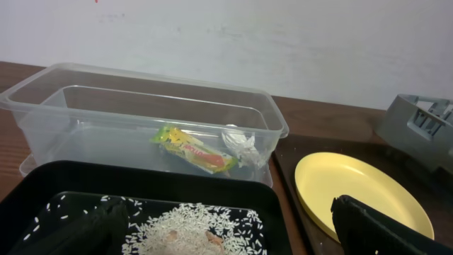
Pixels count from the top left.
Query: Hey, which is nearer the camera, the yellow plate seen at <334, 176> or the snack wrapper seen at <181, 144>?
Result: Should be the snack wrapper.
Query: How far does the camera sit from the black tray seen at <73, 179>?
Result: About 26.1 centimetres from the camera.
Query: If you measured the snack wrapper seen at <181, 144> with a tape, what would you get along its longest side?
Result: Somewhere around 10.3 centimetres.
